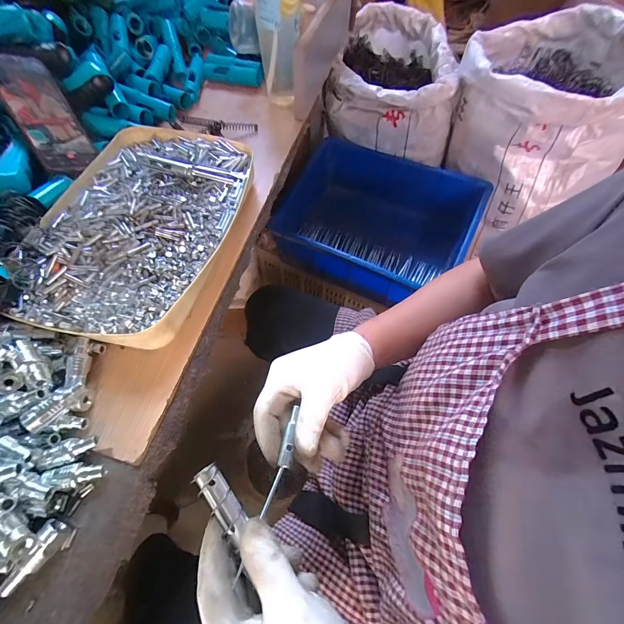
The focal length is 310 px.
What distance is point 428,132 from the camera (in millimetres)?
764

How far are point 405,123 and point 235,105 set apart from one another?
38.4cm

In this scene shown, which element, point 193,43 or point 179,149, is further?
point 193,43

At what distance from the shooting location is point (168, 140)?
18.71 inches

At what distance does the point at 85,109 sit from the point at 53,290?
0.335 metres

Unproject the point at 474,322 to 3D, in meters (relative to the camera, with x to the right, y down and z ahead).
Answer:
(0.125, 0.008, 0.248)

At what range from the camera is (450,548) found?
178 mm

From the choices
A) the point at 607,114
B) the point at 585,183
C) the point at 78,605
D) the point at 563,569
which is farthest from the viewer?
the point at 585,183

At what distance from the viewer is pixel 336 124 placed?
2.625 ft

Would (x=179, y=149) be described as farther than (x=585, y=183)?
No

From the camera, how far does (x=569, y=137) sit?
23.74 inches

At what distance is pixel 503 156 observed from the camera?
67.6 cm

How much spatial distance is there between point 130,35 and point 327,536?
93.6 cm

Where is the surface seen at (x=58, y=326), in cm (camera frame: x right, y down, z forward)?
(-25.8, 1.5, 30.5)

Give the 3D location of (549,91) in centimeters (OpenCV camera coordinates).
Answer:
(41.2, -38.5, 57.0)

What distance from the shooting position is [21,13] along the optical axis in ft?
1.326

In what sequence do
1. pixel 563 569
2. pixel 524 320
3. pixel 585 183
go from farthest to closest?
pixel 585 183, pixel 524 320, pixel 563 569

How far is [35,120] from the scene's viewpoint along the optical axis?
1.303ft

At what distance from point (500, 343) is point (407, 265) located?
2.045ft

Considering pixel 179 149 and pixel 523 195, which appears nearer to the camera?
pixel 179 149

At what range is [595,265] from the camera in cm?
19.5

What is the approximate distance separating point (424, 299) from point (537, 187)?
54.0 centimetres

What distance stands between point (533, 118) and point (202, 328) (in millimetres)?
699
